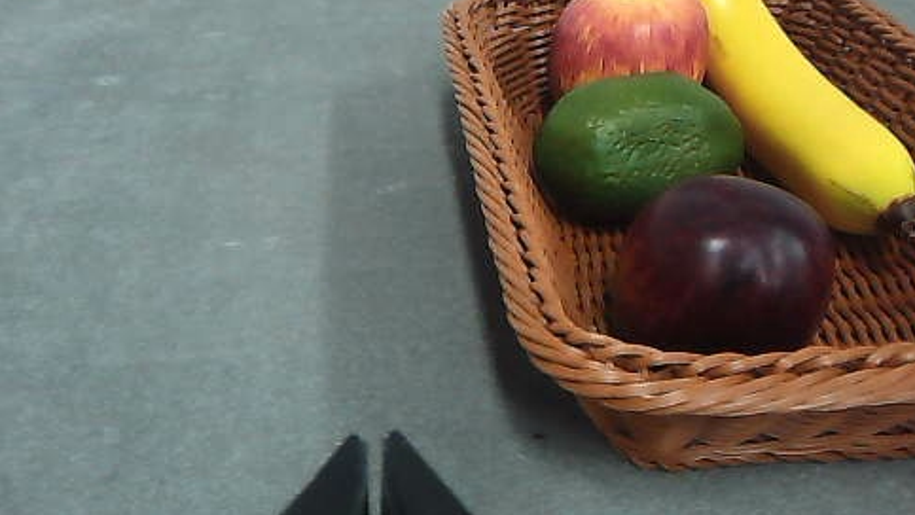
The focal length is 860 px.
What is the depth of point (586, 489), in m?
0.255
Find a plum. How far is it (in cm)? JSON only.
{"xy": [726, 260], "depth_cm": 24.7}
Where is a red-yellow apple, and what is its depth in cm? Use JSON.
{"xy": [633, 25], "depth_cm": 36.2}
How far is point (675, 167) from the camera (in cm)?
32.0
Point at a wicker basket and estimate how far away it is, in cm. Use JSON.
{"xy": [878, 389], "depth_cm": 20.4}
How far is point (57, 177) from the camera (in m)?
0.424
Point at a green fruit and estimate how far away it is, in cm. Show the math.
Position in the image: (624, 137)
Edges: (542, 181), (720, 100)
Size in the image = sqrt((720 - 542)^2 + (181 - 100)^2) = 196 px
Actual size: about 7.3 cm
Distance = focal length * actual size / size in the image = 860 * 7.3 / 196 = 32.0 cm
